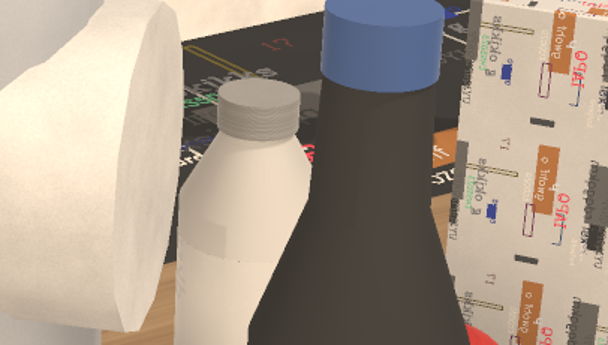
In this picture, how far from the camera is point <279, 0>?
1.362 meters.

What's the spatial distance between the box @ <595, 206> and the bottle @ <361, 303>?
0.213 meters.

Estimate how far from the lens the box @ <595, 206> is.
0.661 meters.

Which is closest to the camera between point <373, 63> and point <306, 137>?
Point <373, 63>.

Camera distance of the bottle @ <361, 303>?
0.469 meters.

